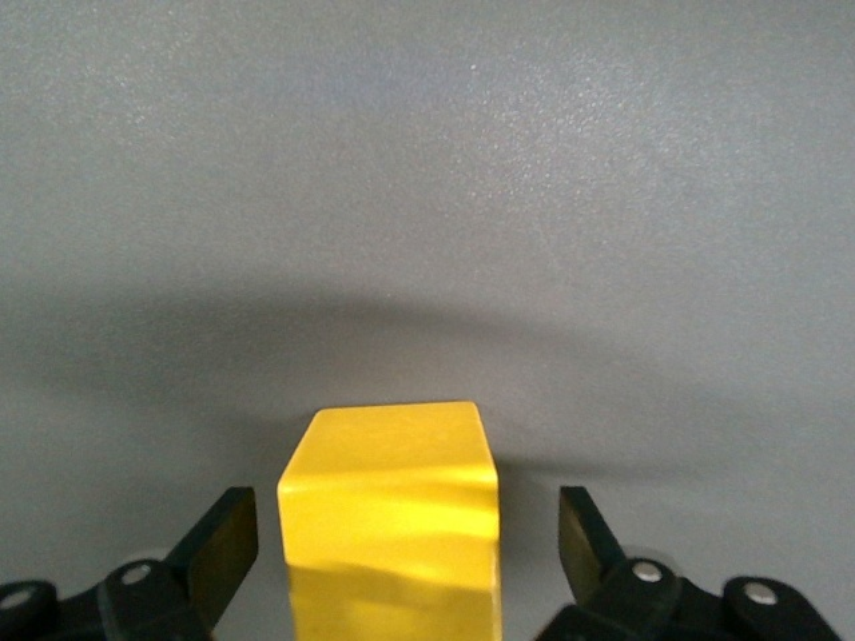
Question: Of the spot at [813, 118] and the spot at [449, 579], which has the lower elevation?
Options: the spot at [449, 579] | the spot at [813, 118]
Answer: the spot at [813, 118]

